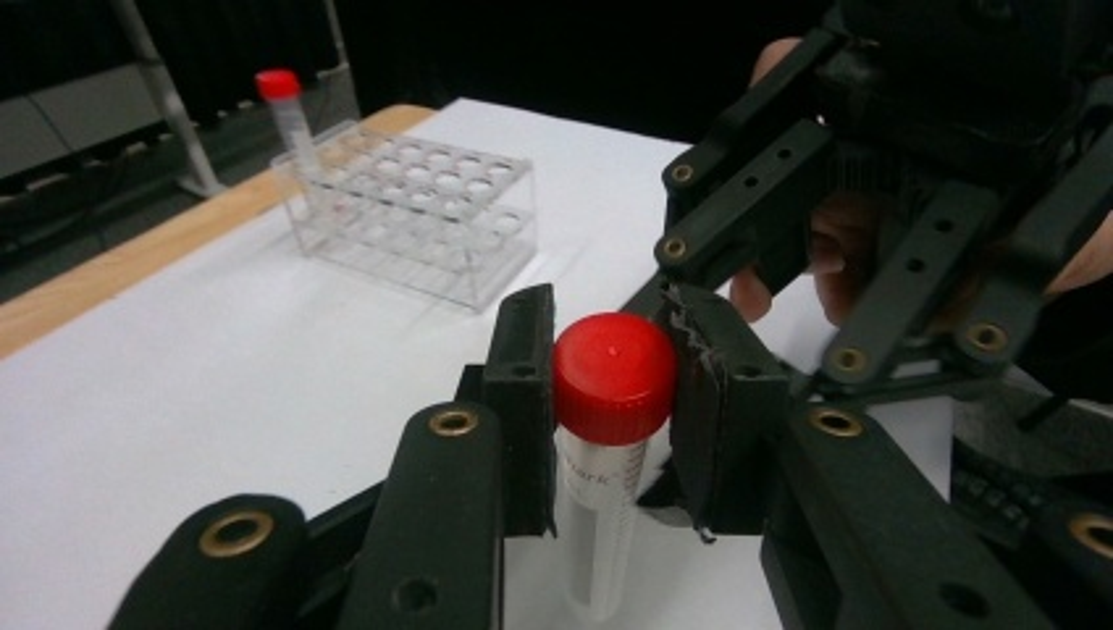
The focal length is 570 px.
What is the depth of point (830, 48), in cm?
14.7
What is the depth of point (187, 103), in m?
2.005
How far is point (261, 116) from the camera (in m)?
2.196
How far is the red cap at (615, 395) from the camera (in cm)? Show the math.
True span ≈ 2.2 cm
Edge pixels: (615, 313), (615, 444)
Span in pixels = 444 − 313 = 131 px
Distance from the camera = focal length × true span / span in pixels = 570 × 2.2 / 131 = 9.6 cm
